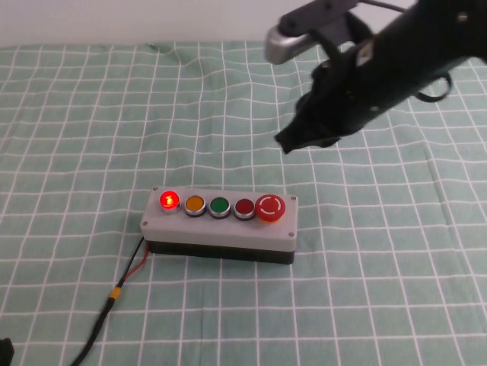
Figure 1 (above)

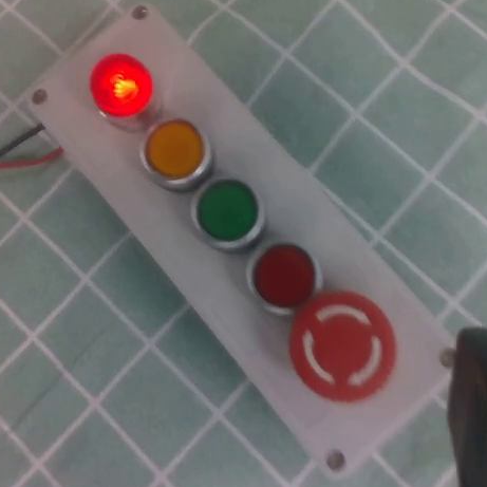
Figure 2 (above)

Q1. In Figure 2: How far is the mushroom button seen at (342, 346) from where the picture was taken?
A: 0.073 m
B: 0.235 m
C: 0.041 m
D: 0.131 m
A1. B

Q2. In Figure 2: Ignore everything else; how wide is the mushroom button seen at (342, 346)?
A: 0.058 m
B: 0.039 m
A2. B

